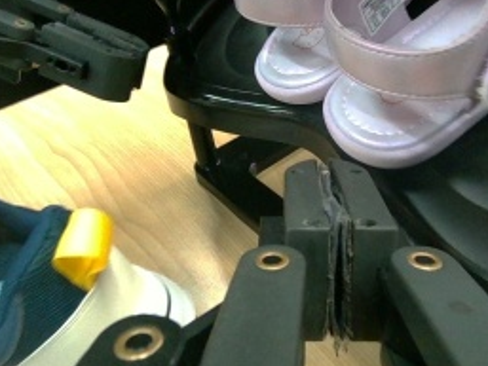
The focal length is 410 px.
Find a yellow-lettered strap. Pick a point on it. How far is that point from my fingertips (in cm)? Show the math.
Where the fingertips would meet: at (320, 194), depth ≈ 11.2 cm
Yellow-lettered strap: at (80, 260), depth ≈ 15.5 cm
Ahead = object depth − fingertip depth = 15.5 − 11.2 = 4.3 cm
Right of the fingertips ≈ -8.7 cm
Down from the fingertips ≈ 2.8 cm
Total distance = √(ahead² + right² + down²) = √(4.3² + (-8.7)² + 2.8²) = 10.1 cm
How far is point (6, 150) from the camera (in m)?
0.380
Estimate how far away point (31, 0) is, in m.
0.186
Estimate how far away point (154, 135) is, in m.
0.379
